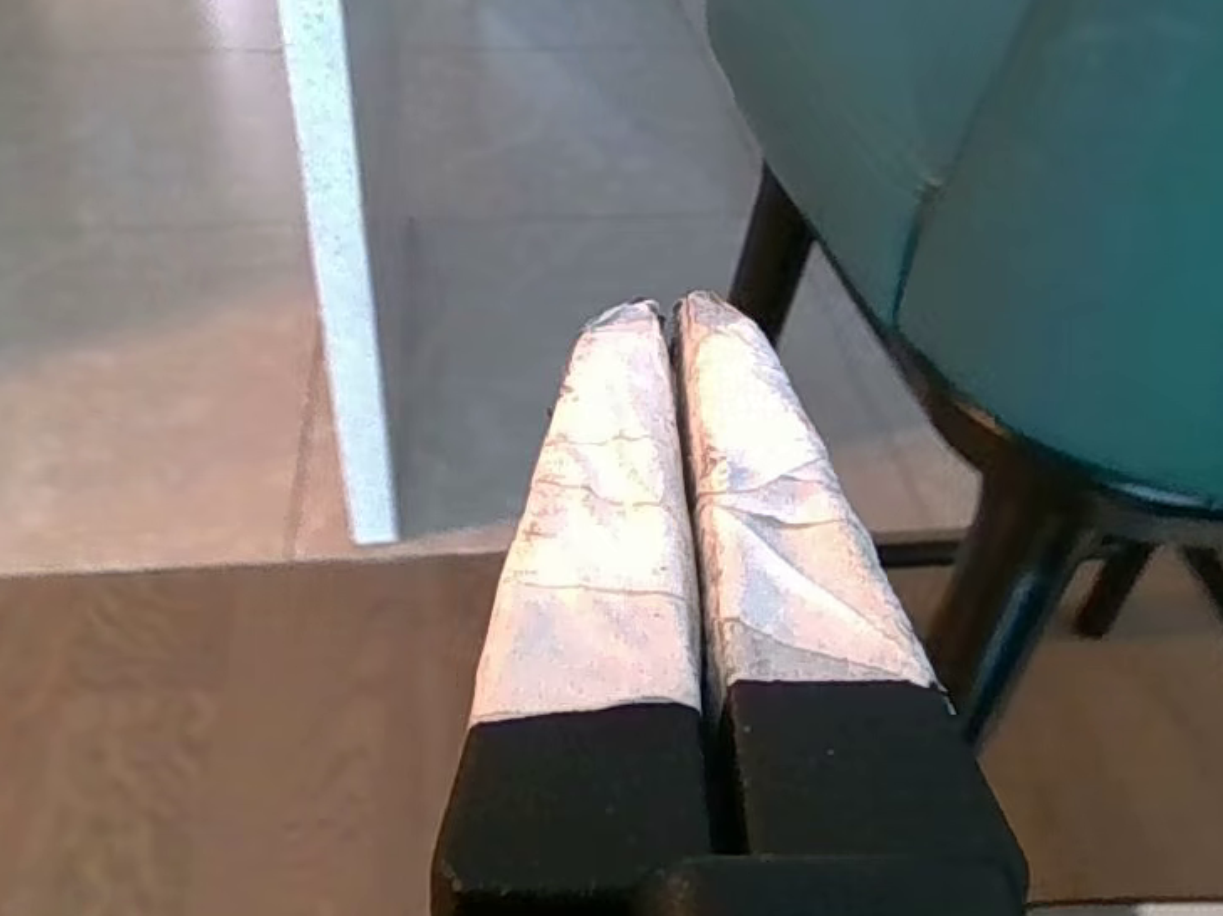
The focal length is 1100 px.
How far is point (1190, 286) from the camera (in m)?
0.264
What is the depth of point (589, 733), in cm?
7.7
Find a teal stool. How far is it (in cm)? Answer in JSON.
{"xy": [1195, 130], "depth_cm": 24.2}
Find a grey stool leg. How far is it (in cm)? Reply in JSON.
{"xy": [1024, 549], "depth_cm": 38.5}
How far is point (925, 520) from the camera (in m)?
1.089
